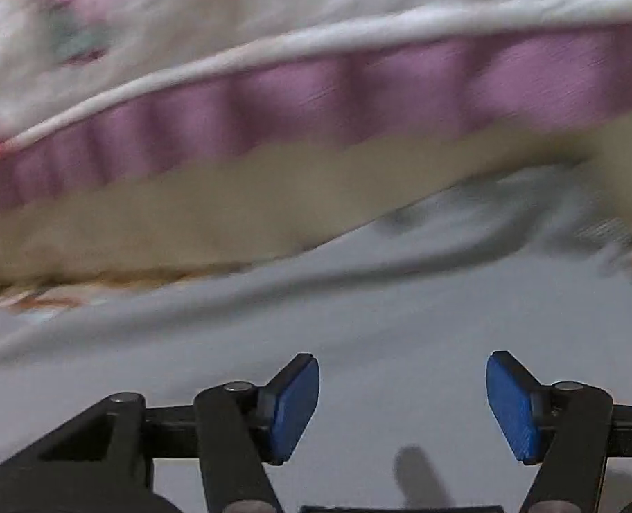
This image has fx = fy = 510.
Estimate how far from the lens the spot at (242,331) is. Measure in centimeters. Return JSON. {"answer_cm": 30.1}
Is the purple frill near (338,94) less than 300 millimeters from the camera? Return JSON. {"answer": true}
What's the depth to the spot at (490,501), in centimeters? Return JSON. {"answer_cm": 17.1}
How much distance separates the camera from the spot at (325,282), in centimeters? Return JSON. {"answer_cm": 30.3}
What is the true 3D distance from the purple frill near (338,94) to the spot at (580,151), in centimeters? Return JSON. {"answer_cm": 11.2}
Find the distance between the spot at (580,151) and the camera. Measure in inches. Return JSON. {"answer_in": 8.0}
